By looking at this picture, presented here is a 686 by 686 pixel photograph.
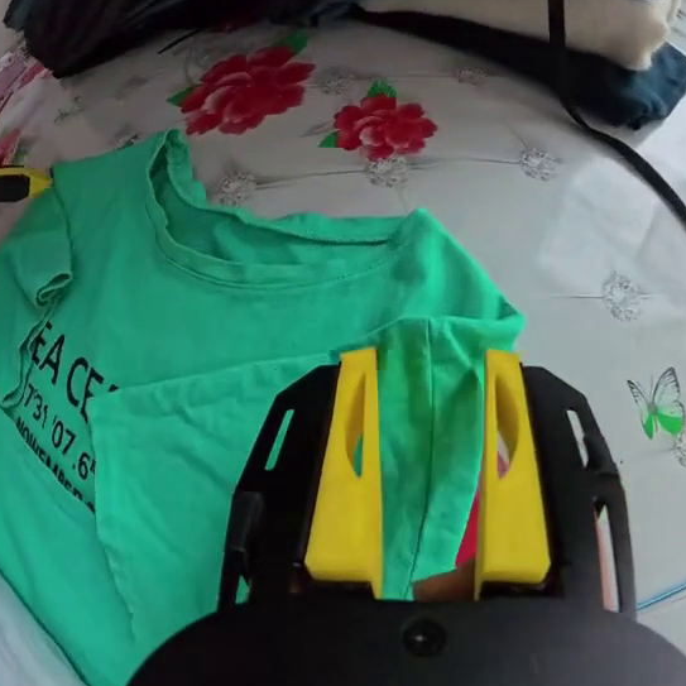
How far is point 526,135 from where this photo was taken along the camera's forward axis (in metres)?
0.221

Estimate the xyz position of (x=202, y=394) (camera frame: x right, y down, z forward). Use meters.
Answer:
(-0.085, 0.030, 0.207)

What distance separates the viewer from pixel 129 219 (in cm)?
25.4

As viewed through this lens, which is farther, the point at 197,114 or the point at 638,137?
the point at 197,114

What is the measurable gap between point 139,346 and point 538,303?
0.260 metres

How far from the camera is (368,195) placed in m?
0.228

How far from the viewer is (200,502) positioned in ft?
0.631

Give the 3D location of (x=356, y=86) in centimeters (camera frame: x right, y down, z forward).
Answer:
(0.3, -21.8, 25.9)

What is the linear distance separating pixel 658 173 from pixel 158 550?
451 mm

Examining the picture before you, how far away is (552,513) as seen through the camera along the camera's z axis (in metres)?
0.058

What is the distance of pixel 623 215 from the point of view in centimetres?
19.2

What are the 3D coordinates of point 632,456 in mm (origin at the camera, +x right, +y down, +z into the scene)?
(169, 67, 156)

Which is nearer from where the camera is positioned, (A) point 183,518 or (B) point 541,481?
(B) point 541,481

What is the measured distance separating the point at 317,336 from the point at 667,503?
242mm

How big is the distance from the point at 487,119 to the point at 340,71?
14.0cm

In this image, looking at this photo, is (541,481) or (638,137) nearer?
(541,481)

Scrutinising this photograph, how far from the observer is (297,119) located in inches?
10.22

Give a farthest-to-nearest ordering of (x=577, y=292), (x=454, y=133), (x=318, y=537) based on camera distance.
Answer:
(x=454, y=133)
(x=577, y=292)
(x=318, y=537)

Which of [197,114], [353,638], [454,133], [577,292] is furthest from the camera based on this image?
[197,114]

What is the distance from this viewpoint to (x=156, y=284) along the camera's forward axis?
234mm

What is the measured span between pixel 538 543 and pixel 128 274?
288mm

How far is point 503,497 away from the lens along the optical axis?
0.064 meters

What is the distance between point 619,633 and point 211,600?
0.720ft
